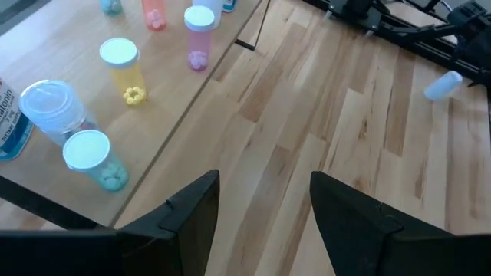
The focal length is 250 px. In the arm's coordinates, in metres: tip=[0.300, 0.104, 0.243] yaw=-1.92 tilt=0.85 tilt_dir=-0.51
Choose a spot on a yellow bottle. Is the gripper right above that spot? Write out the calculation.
Yellow bottle: at (125, 70)
Spot straight below the gripper: (221, 242)
Error right in the image ≈ -0.097 m
Error up in the image ≈ 0.104 m
Image right, in the arm's axes = (cos(yaw), sin(yaw)) = (cos(-1.92), sin(-1.92)) = (-0.342, -0.940)
Image up, in the arm's axes = (-sin(yaw), cos(yaw)) = (0.940, -0.342)
Move = error right × image right + error up × image up = -0.097 × (-0.342, -0.940) + 0.104 × (0.940, -0.342) = (0.131, 0.056) m
Target = tip + move = (0.300, 0.104) + (0.131, 0.056) = (0.431, 0.160) m
Distance to move = √(0.131² + 0.056²) = 0.142 m
Lined up (within 0.02 m)? 0.142 ≥ 0.02, so no
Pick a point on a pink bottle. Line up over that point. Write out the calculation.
Pink bottle: at (200, 34)
Spot straight below the gripper: (221, 242)
Error right in the image ≈ -0.044 m
Error up in the image ≈ 0.156 m
Image right, in the arm's axes = (cos(yaw), sin(yaw)) = (cos(-1.92), sin(-1.92)) = (-0.342, -0.940)
Image up, in the arm's axes = (-sin(yaw), cos(yaw)) = (0.940, -0.342)
Move = error right × image right + error up × image up = -0.044 × (-0.342, -0.940) + 0.156 × (0.940, -0.342) = (0.162, -0.012) m
Target = tip + move = (0.300, 0.104) + (0.162, -0.012) = (0.462, 0.092) m
Distance to move = √(0.162² + (-0.012)²) = 0.162 m
Lined up to begin with (within 0.02 m)? 0.162 ≥ 0.02, so no
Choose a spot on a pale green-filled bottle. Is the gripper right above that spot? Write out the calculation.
Pale green-filled bottle: at (97, 159)
Spot straight below the gripper: (221, 242)
Error right in the image ≈ -0.094 m
Error up in the image ≈ 0.025 m
Image right, in the arm's axes = (cos(yaw), sin(yaw)) = (cos(-1.92), sin(-1.92)) = (-0.342, -0.940)
Image up, in the arm's axes = (-sin(yaw), cos(yaw)) = (0.940, -0.342)
Move = error right × image right + error up × image up = -0.094 × (-0.342, -0.940) + 0.025 × (0.940, -0.342) = (0.056, 0.080) m
Target = tip + move = (0.300, 0.104) + (0.056, 0.080) = (0.356, 0.184) m
Distance to move = √(0.056² + 0.080²) = 0.098 m
Lined up (within 0.02 m)? 0.098 ≥ 0.02, so no
